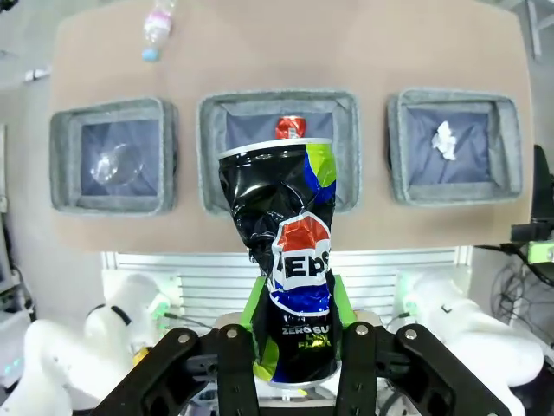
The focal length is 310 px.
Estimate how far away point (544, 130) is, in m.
1.417
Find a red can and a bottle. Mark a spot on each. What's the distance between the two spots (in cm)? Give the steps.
Red can: pixel (291, 126), depth ≈ 54.9 cm
Bottle: pixel (158, 23), depth ≈ 52.0 cm
Gap in the image plane ≈ 34.7 cm
Depth gap = 54.9 − 52.0 = 2.9 cm
Distance = √(gap in the image plane² + depth gap²) = √(34.7² + 2.9²) = 34.8 cm
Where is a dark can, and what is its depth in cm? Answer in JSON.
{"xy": [278, 184], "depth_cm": 11.4}
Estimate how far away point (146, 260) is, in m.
0.796
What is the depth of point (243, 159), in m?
0.116
